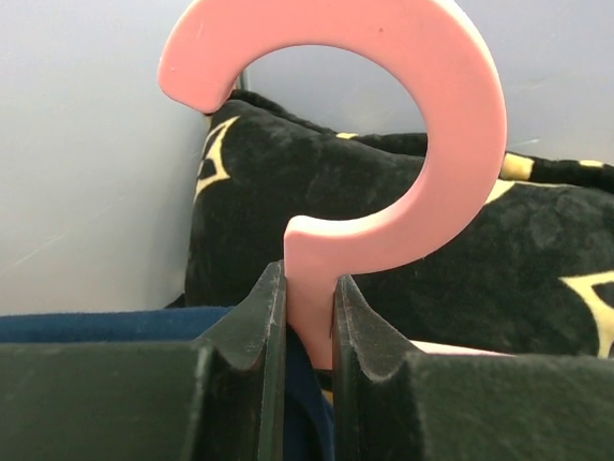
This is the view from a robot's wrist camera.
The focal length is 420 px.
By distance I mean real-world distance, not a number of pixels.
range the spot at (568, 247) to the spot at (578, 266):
2.0cm
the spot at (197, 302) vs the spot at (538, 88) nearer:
the spot at (538, 88)
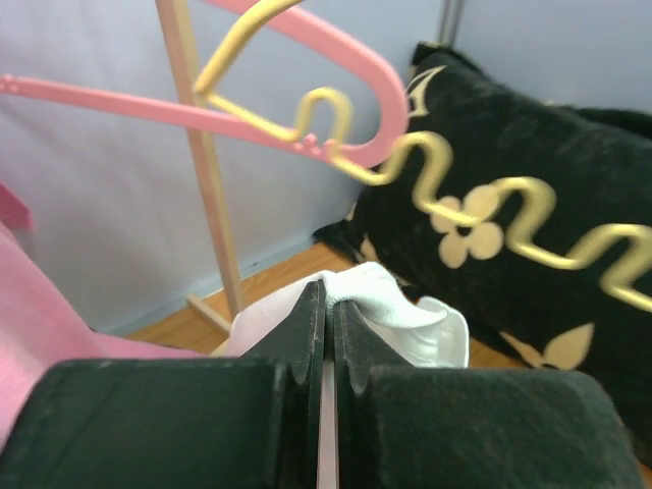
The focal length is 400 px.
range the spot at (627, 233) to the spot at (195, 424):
49.8cm
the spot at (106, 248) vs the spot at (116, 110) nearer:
the spot at (116, 110)
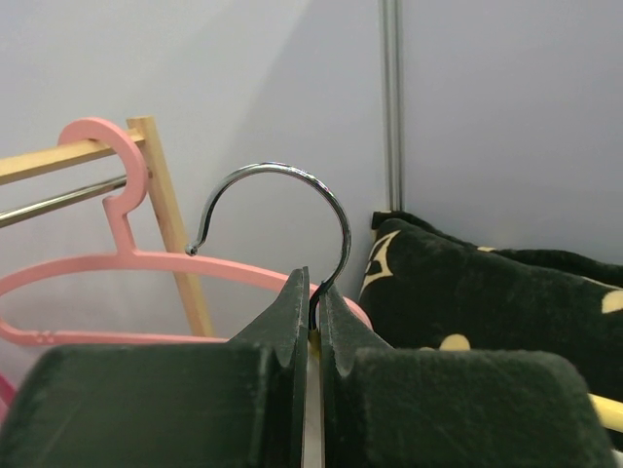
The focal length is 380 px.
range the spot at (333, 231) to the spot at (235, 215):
22.6cm
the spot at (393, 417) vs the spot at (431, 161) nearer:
the spot at (393, 417)
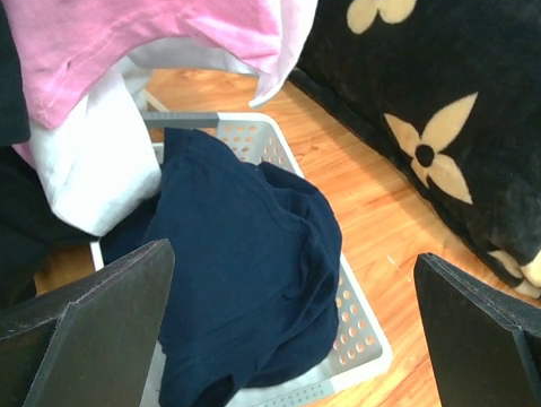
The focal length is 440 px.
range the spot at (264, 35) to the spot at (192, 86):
41.0cm
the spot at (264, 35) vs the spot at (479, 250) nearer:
the spot at (264, 35)
